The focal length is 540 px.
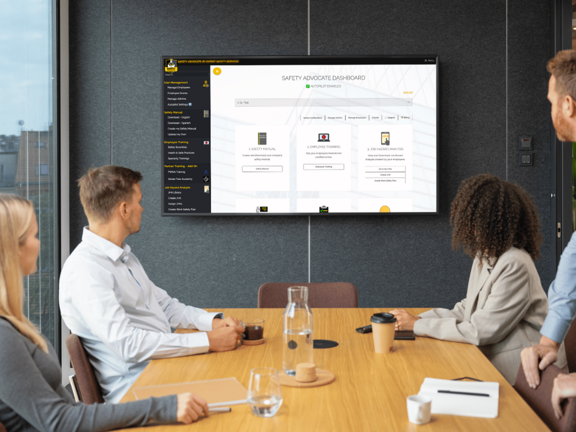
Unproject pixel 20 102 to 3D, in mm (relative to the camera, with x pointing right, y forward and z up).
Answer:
(-1524, 3174, 650)

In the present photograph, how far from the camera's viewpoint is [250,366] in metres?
1.63

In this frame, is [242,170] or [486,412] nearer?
[486,412]

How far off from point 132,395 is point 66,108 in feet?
9.25

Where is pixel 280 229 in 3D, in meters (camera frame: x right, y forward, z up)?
(-0.05, 3.70, -0.09)

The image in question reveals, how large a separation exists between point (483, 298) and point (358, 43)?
2252 millimetres

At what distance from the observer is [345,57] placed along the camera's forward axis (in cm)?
355

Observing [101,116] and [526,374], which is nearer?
[526,374]

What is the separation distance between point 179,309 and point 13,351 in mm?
1140

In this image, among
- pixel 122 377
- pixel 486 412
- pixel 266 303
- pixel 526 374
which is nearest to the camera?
pixel 486 412

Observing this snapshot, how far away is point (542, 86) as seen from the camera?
3.55 metres

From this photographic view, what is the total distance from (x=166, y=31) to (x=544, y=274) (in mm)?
3035

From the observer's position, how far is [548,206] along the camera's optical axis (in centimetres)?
358

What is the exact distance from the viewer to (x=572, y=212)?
352 centimetres

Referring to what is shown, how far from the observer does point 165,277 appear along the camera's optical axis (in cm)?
377

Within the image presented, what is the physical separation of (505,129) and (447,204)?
634mm

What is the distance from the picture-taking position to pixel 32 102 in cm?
333

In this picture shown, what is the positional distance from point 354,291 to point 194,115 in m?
1.67

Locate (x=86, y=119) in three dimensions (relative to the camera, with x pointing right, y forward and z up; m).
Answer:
(-1.37, 3.75, 0.65)

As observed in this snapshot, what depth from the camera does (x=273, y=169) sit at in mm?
3615

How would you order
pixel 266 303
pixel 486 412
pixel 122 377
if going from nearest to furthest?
pixel 486 412 < pixel 122 377 < pixel 266 303

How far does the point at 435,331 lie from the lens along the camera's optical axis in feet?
6.23

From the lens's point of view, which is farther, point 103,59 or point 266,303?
point 103,59
